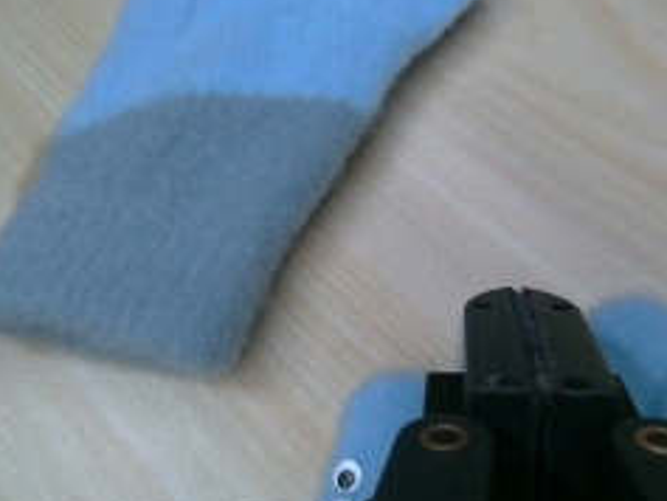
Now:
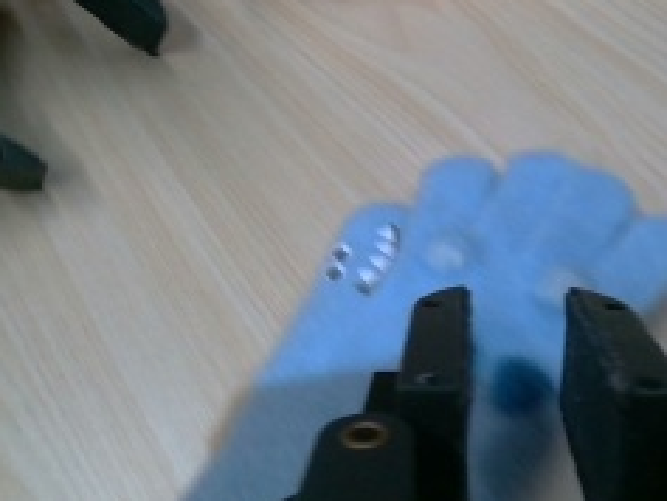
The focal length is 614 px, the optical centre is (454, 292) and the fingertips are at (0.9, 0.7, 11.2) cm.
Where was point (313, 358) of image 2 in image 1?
[117, 103]
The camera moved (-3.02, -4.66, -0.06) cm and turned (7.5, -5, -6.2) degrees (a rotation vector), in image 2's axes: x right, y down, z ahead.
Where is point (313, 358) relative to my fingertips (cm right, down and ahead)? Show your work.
In image 1: (117, 103)
Lens distortion: small
With the camera's turn undone = (117, 103) rotated by (-7.5, 5, 6.2) degrees = (210, 164)
Parallax in y = 164 - 358 = -194 px
Pixels from centre = 164 - 292 = -128 px
Depth = (focal length * move down - pixels from centre * move ahead) / parallax = (614 * (-4.66) - (-128) * (-0.06)) / (-194) = (-2861.24 - 7.68) / (-194) = -2868.92 / (-194) = 14.8 cm
Right of the camera = (x - centre x) * depth / focal length = (313 - 454) * 14.8 / 614 = -3.4 cm
Down from the camera = (y - centre y) * depth / focal length = (358 - 292) * 14.8 / 614 = 1.6 cm
Offset = (right, down, depth) - fingertips = (-3.4, 1.6, 14.8) - (0.9, 0.7, 11.2) = (-4.3, 0.9, 3.6) cm
Would closing now pinch that exact spot? no
